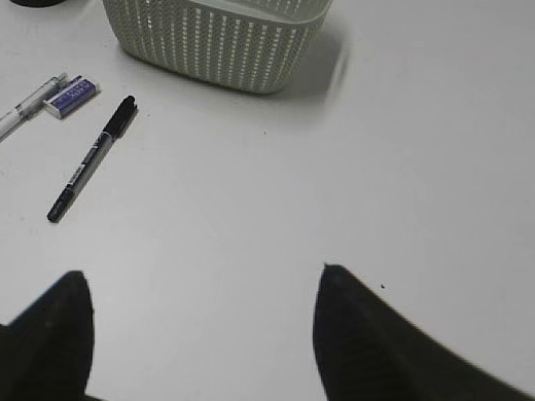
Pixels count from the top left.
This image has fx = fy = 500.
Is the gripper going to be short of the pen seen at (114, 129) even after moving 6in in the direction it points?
yes
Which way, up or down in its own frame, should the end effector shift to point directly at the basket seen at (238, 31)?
up
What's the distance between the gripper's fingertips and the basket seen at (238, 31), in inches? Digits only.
12.7
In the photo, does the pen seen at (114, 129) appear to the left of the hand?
yes
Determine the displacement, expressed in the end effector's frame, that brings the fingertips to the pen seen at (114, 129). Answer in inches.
left 2.8; down 1.7; forward 12.2
